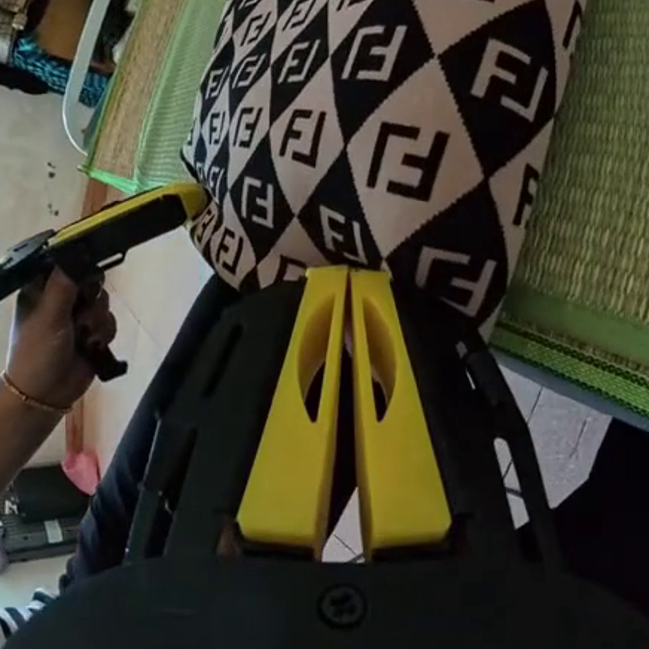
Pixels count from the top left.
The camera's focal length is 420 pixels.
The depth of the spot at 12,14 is 1.47 m.
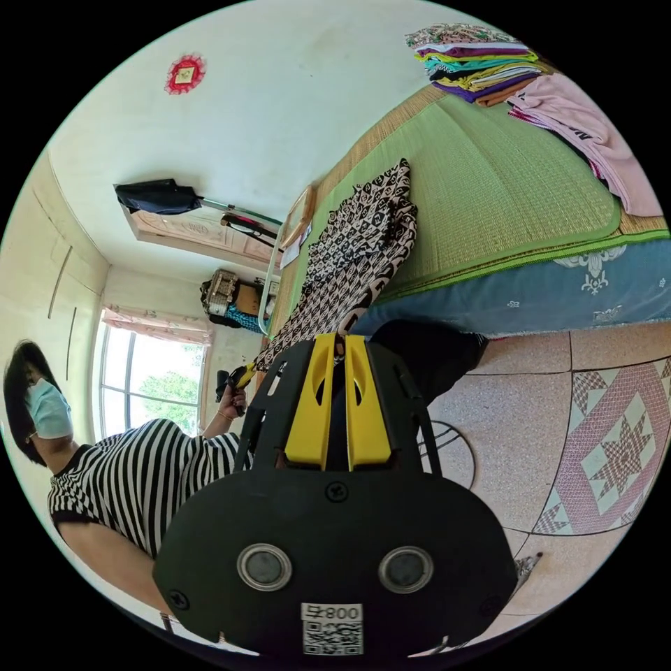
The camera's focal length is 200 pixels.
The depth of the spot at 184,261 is 2.32 m.
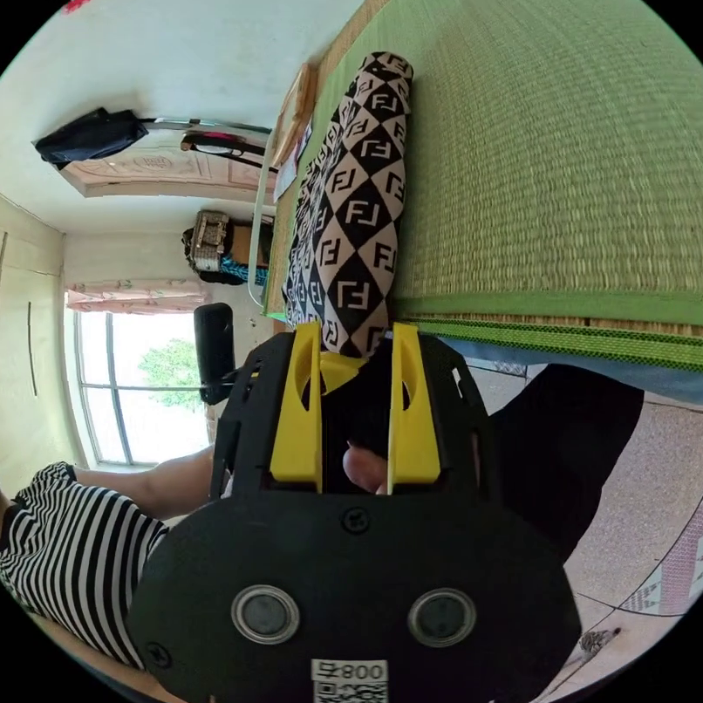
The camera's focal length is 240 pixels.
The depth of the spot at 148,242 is 2.45 m.
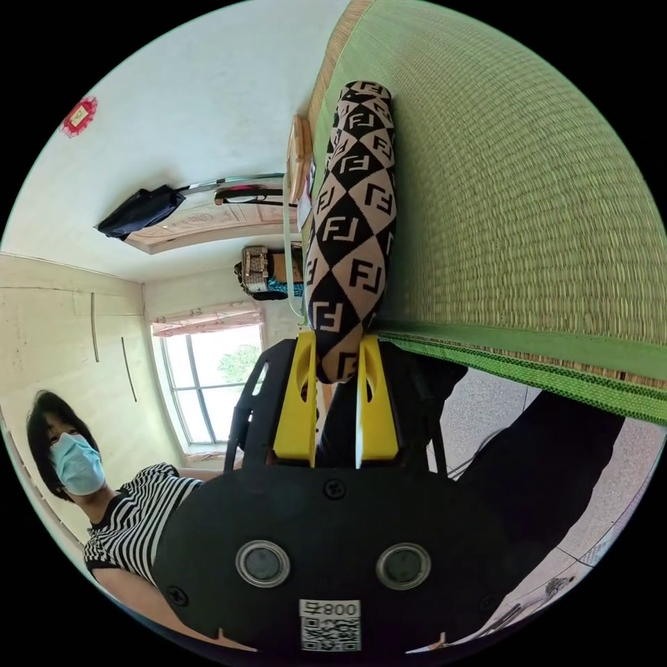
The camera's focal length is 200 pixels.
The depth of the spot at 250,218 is 1.85 m.
